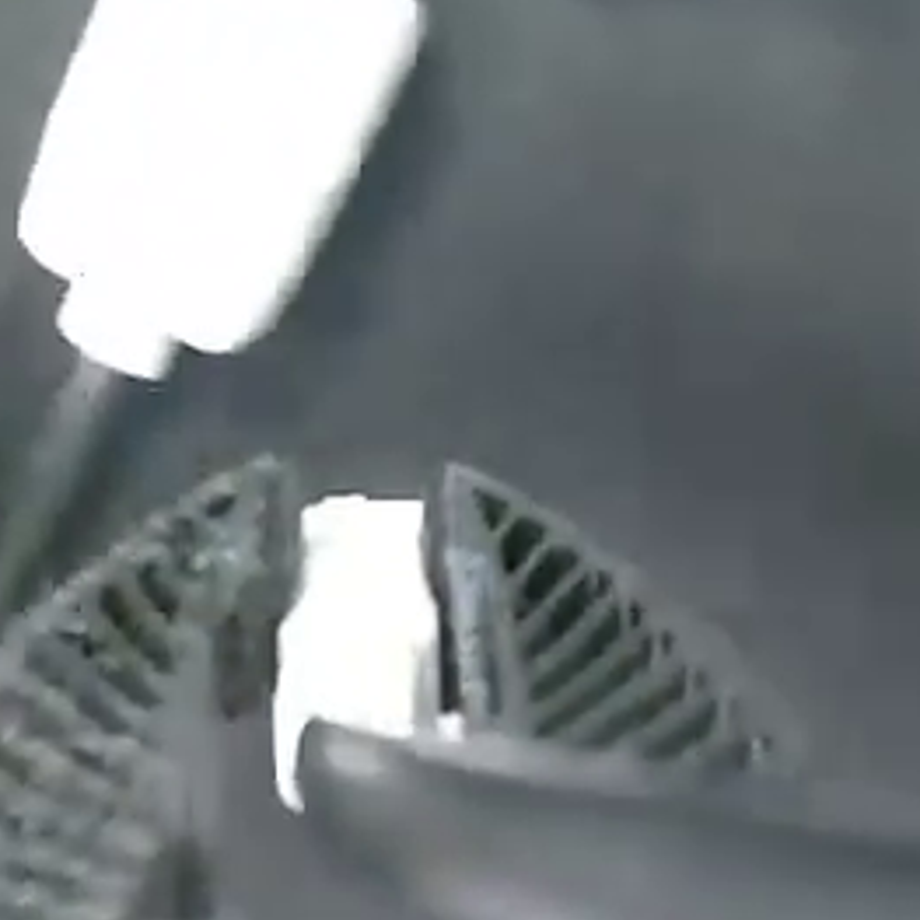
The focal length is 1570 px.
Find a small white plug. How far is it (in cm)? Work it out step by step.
Position in the image: (358, 645)
Edges: (278, 650), (435, 650)
Span in pixels = 435 - 278 = 157 px
Actual span ≈ 1.2 cm
Distance from the camera = focal length * actual span / span in pixels = 1570 * 1.2 / 157 = 12.0 cm
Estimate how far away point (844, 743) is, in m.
0.197
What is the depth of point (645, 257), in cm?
20.1
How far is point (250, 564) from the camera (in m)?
0.117
